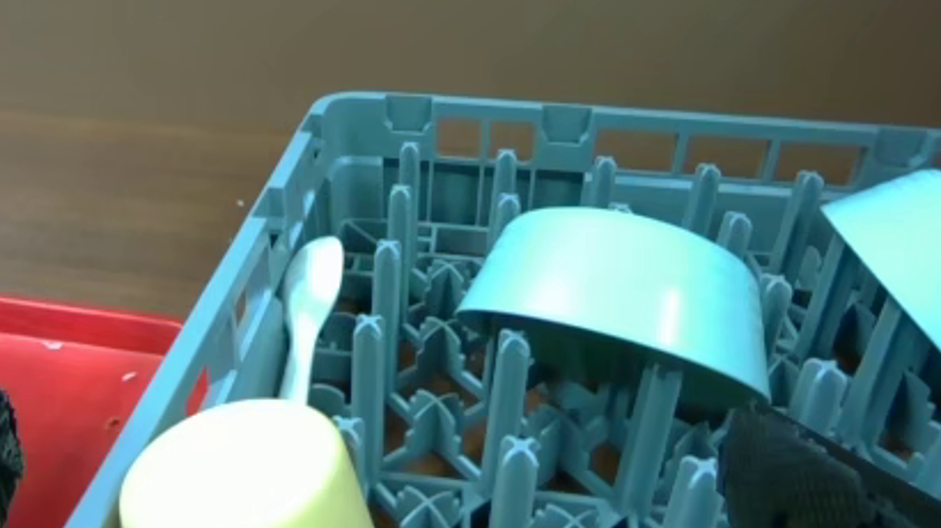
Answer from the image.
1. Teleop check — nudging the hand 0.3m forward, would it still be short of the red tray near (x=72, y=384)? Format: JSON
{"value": false}
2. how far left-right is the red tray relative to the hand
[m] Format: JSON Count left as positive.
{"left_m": 0.15}
